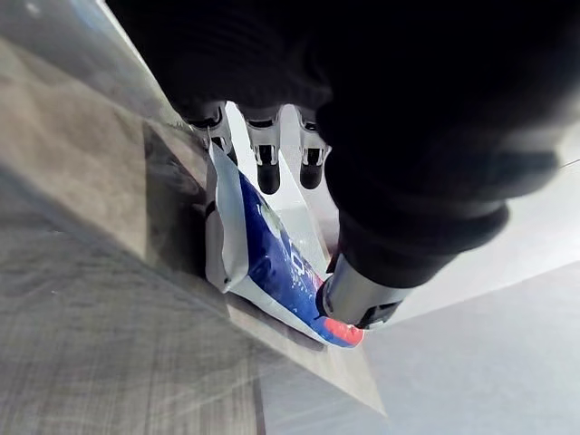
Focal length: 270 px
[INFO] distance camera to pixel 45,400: 99 millimetres.
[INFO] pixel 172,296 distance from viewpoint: 80 millimetres.
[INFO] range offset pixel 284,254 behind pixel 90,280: 61 millimetres.
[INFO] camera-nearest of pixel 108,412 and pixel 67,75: Pixel 67,75.
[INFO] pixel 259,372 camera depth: 143 millimetres.
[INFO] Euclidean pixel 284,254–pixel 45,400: 105 millimetres.
